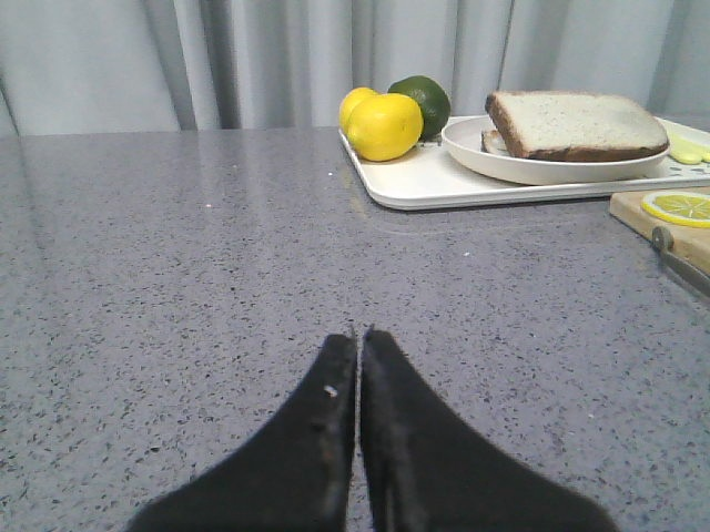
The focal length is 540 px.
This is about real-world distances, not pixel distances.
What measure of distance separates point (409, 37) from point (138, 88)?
33.7 cm

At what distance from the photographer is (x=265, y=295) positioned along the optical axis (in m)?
0.307

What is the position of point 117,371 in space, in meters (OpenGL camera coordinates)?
(-0.107, -0.059, -0.246)

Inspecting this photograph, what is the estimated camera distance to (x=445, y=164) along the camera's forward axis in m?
0.534

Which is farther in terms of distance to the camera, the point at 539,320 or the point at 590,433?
the point at 539,320

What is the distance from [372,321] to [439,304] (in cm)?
4.0

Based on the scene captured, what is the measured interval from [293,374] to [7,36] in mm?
598

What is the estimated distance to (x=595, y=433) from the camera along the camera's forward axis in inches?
8.18

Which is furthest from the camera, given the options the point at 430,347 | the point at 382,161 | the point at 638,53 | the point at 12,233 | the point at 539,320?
the point at 638,53

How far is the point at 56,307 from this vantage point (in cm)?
29.9

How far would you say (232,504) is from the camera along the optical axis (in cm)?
6.0

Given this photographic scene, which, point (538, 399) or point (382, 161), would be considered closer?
point (538, 399)

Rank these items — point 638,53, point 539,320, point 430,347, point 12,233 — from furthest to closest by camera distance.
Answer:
point 638,53 → point 12,233 → point 539,320 → point 430,347

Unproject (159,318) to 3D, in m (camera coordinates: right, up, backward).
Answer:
(-0.103, -0.040, -0.286)

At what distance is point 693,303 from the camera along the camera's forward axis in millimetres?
291

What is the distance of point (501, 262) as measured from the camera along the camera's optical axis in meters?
0.340

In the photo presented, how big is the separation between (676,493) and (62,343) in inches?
10.48

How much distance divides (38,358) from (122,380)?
0.050m

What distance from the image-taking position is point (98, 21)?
0.617 m

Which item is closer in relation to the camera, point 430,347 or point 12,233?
point 430,347

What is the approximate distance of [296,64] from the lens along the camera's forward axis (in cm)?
70.5

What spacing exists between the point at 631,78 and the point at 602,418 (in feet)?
2.199

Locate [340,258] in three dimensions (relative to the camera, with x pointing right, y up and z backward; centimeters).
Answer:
(-1.0, -1.1, -34.7)
